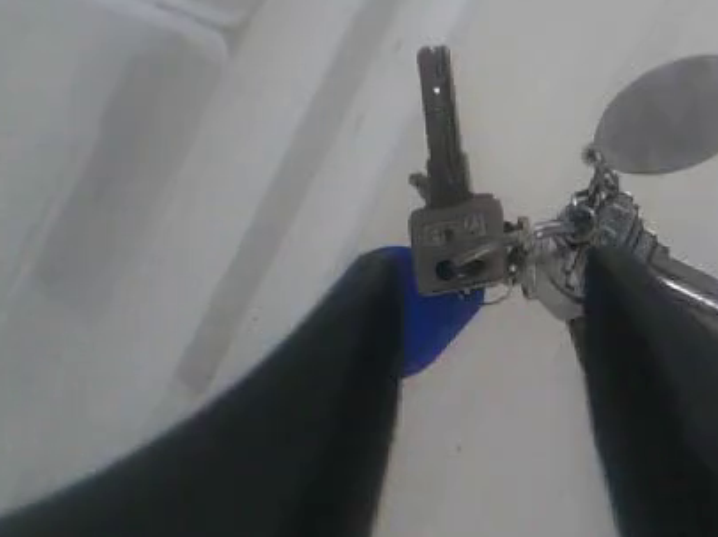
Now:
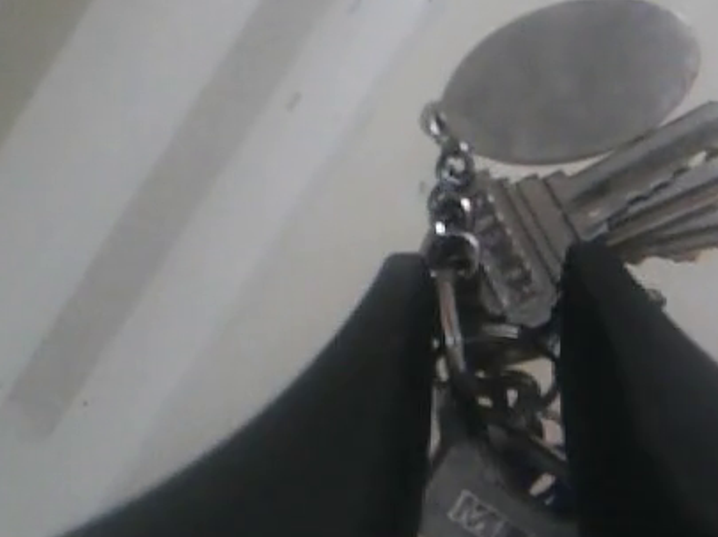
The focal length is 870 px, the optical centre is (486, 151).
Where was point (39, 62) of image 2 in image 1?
[165, 129]
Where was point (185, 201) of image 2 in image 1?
[288, 216]
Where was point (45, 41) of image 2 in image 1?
[167, 112]
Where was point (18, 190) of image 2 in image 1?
[161, 226]
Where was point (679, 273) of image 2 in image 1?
[658, 216]
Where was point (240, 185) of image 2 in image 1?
[327, 198]
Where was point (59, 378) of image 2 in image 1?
[211, 361]
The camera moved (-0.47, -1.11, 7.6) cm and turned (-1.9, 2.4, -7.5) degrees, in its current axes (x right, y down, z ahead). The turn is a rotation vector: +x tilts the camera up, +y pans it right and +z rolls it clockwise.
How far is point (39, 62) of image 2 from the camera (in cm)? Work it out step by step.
In image 1: (165, 129)
Lens distortion: small
Without the rotation = (165, 129) rotated by (1.9, -2.4, 7.5) degrees = (130, 55)
Parallax in x = 130 - 39 = 91 px
Pixels from centre = 130 - 486 = -356 px
Depth = (focal length * move right - pixels from centre * move ahead) / parallax = (870 * (-0.47) - (-356) * 7.6) / 91 = (-408.9 - (-2705.6)) / 91 = 2296.7 / 91 = 25.2 cm
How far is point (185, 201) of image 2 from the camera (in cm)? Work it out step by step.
In image 1: (288, 216)
Lens distortion: small
Without the rotation = (288, 216) rotated by (1.9, -2.4, 7.5) degrees = (245, 159)
Parallax in x = 245 - 185 = 60 px
Pixels from centre = 245 - 486 = -241 px
Depth = (focal length * move right - pixels from centre * move ahead) / parallax = (870 * (-0.47) - (-241) * 7.6) / 60 = (-408.9 - (-1831.6)) / 60 = 1422.7 / 60 = 23.7 cm
